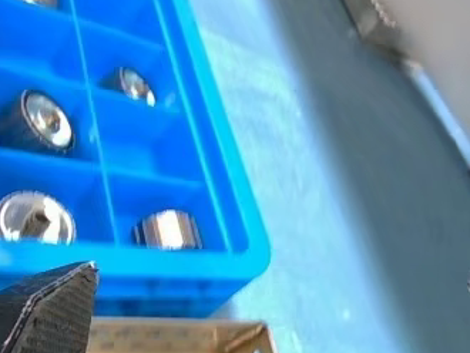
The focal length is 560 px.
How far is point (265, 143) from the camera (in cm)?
41.5
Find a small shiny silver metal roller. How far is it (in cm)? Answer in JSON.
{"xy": [168, 229], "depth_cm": 26.5}
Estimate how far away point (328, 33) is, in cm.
59.9
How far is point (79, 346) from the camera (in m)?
0.09
